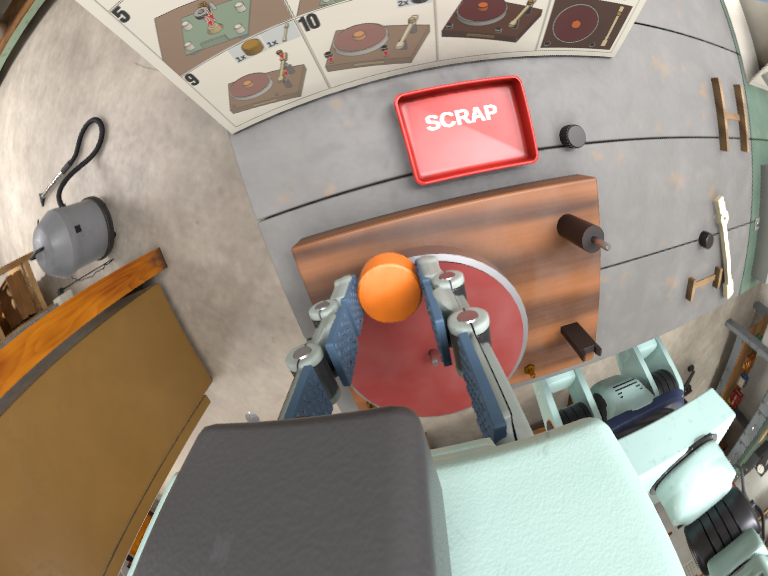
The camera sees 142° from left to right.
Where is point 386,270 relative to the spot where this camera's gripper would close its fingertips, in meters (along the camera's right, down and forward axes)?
(-0.002, -0.016, -0.001)

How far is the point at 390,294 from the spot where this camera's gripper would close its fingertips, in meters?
0.006

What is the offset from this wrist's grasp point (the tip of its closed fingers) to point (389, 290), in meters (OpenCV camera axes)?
(0.000, -0.005, 0.004)

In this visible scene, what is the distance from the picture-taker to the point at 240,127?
0.254 m

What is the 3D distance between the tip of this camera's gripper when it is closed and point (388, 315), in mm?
15

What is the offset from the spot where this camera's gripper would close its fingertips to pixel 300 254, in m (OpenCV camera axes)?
(-0.079, -0.037, 0.102)

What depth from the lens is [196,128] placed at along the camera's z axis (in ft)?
3.288

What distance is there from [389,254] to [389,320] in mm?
40

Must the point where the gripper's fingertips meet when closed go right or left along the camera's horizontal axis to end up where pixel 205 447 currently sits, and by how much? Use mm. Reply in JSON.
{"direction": "left", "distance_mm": 26}

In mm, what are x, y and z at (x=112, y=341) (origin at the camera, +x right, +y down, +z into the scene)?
(-1122, 221, 918)

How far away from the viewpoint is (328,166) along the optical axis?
0.916 ft

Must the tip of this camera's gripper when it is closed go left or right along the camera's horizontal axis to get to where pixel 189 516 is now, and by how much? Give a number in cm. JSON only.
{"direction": "left", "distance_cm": 2.4}

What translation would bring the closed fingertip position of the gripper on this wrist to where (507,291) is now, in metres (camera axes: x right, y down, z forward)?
(0.096, -0.004, 0.062)

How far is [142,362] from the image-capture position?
1.058 m

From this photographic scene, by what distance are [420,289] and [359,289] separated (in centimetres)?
3.5

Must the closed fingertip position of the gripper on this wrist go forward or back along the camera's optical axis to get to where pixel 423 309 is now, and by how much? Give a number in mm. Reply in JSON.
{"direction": "forward", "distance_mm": 71}

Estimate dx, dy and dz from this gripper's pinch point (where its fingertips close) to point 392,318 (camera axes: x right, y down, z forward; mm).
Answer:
(2, 12, 12)

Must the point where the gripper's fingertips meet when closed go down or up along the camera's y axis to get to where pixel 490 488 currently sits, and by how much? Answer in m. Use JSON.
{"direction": "down", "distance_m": 0.023}

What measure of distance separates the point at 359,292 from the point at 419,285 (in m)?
0.035

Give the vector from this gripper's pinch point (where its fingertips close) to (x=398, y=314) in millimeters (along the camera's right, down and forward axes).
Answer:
(5, 9, 11)
